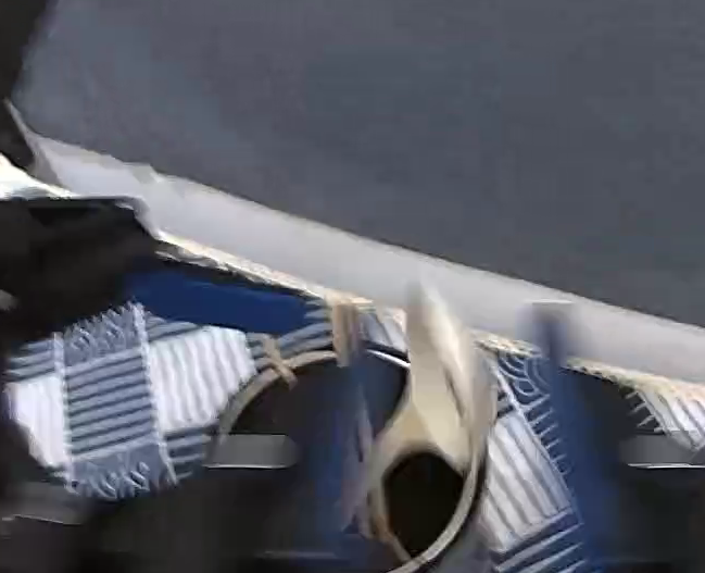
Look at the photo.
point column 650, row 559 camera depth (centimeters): 7.8
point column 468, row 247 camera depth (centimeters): 46.0
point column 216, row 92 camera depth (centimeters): 46.6
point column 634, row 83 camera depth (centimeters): 29.4
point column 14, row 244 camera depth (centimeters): 17.7
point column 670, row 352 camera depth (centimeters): 41.8
